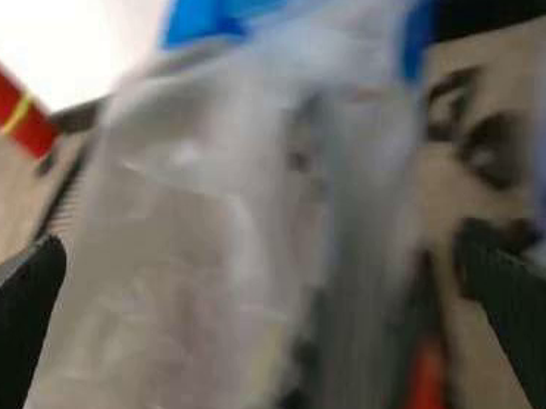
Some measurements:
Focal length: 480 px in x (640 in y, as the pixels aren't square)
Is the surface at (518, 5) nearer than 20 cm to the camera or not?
no
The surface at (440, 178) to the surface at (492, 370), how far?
about 14.3 cm
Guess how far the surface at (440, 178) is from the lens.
about 46.7 cm
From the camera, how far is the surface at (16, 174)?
about 102.1 cm
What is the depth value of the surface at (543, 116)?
about 41.4 cm
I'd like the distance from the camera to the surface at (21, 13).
about 71.5 cm
